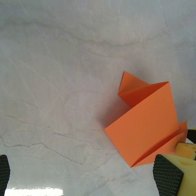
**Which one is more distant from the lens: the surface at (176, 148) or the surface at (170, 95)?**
The surface at (176, 148)

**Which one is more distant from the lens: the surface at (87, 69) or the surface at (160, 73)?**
The surface at (160, 73)

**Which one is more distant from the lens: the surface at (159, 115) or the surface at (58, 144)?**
The surface at (159, 115)

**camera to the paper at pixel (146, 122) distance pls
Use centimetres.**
23.4 centimetres

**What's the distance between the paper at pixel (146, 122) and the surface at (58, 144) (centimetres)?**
11.3 centimetres

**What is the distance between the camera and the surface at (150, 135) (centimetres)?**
24.6 centimetres

